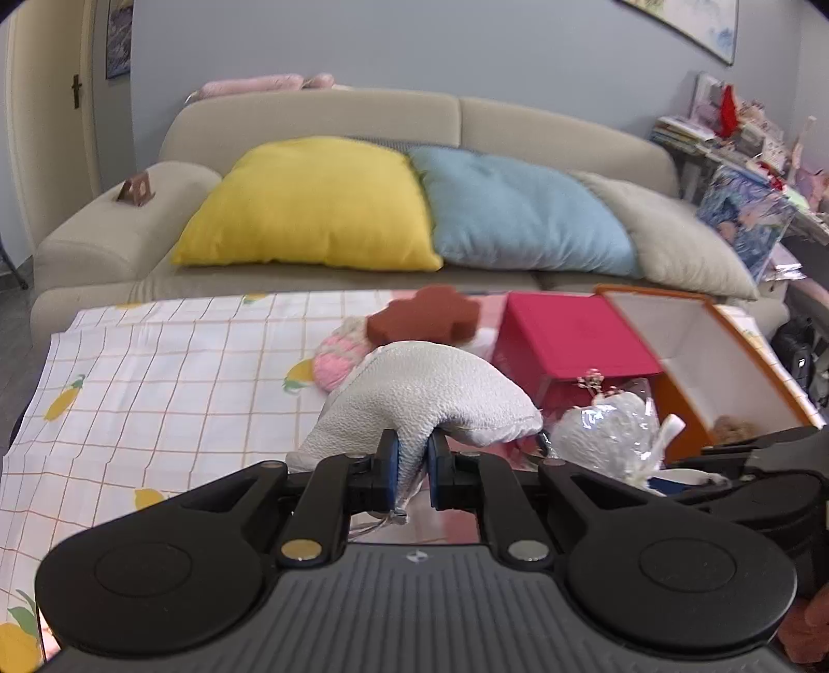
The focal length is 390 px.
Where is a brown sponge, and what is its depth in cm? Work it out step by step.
Location: (439, 314)
Opposite edges: (369, 316), (479, 314)
Apparent size = √((479 - 369)² + (316 - 314)²) = 110 px
Actual size ≈ 11.5 cm
Depth = focal length × actual size / apparent size = 390 × 11.5 / 110 = 40.8 cm
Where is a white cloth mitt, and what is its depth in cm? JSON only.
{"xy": [413, 389], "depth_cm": 14.8}
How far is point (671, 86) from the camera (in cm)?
116.6
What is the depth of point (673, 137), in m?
1.206
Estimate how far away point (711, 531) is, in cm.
5.2
